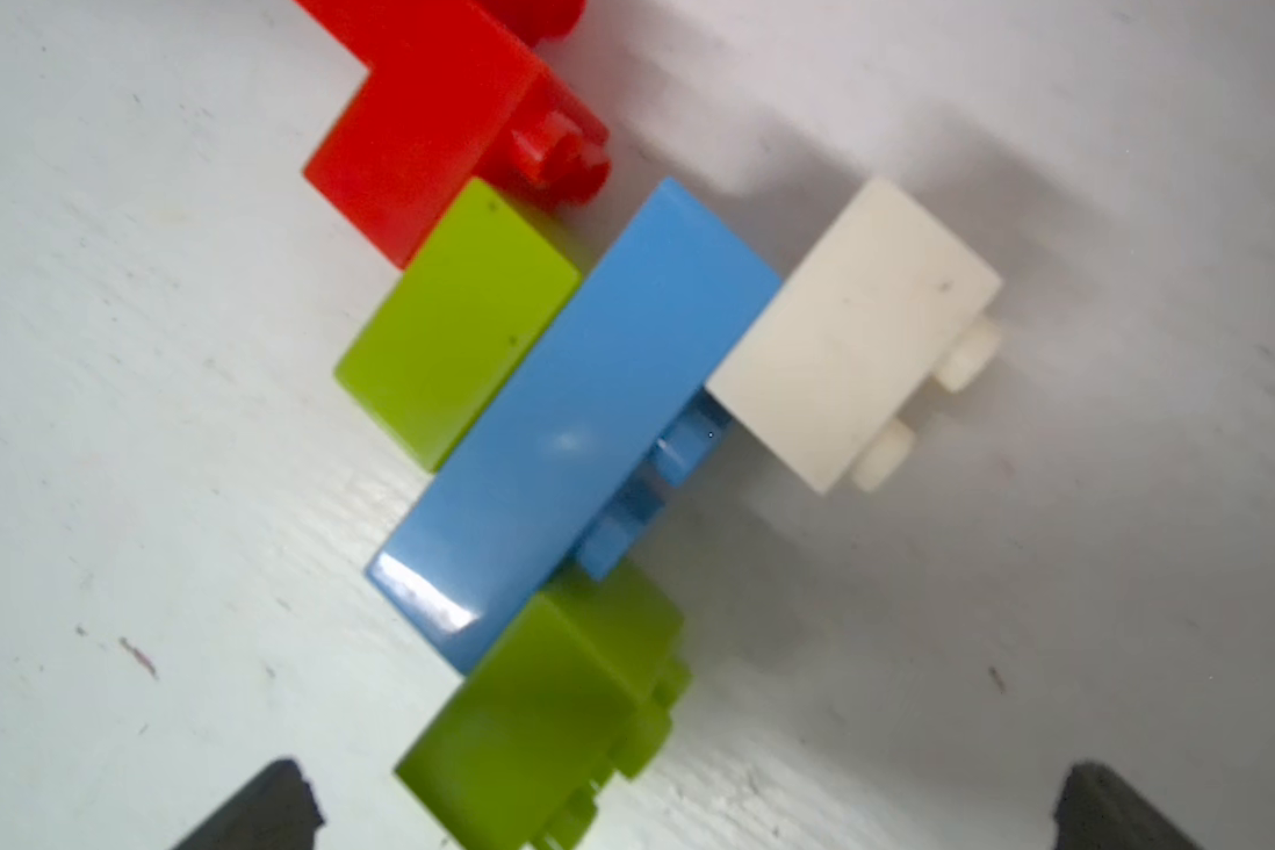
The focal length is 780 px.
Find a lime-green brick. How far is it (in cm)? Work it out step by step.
Pixel: (491, 278)
Endpoints: (381, 423), (539, 213)
Size in pixels = sqrt((539 - 381)^2 + (423 - 213)^2) = 263 px
Real size: about 3.4 cm
Depth = focal length * real size / size in pixels = 780 * 3.4 / 263 = 10.1 cm
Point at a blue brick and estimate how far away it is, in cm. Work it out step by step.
Pixel: (599, 423)
Endpoints: (434, 644), (741, 241)
Size in pixels = sqrt((741 - 434)^2 + (644 - 241)^2) = 507 px
Real size: about 6.4 cm
Depth = focal length * real size / size in pixels = 780 * 6.4 / 507 = 9.8 cm
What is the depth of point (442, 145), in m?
0.10
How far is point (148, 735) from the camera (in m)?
0.15
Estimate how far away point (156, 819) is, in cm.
14.6
